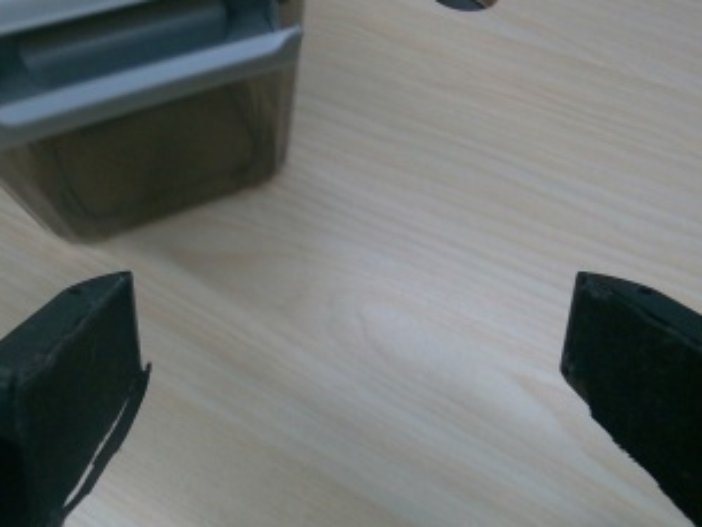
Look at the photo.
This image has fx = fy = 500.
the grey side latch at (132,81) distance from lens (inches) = 6.1
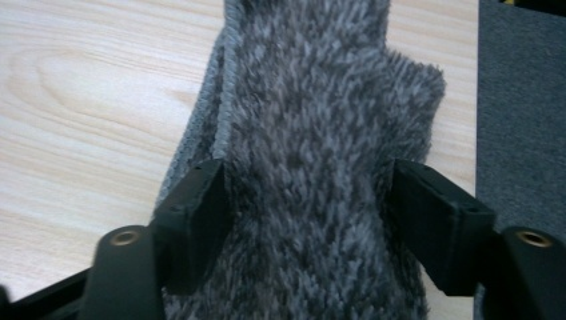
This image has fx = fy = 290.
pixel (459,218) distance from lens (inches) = 2.5
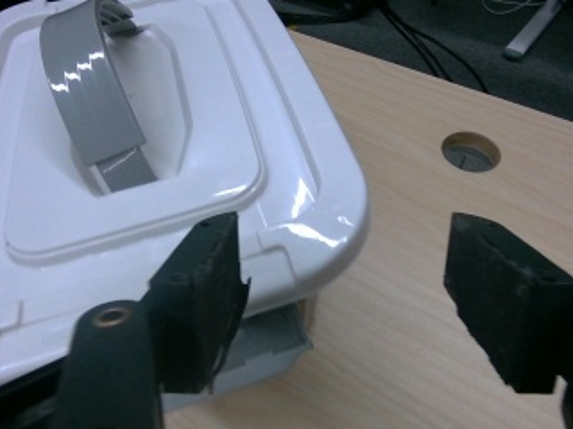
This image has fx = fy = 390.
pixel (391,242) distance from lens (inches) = 11.0
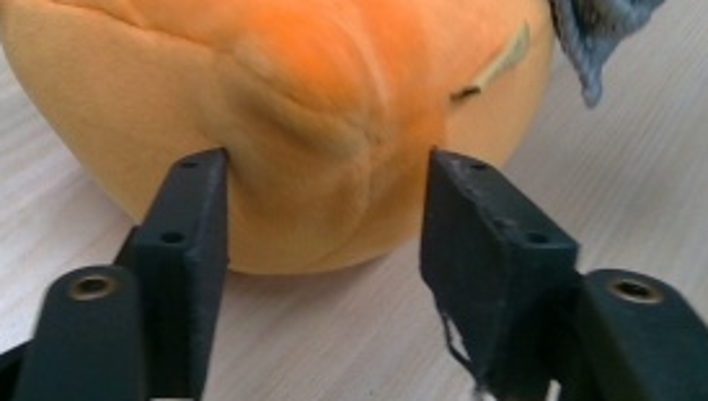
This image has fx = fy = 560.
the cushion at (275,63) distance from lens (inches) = 4.3
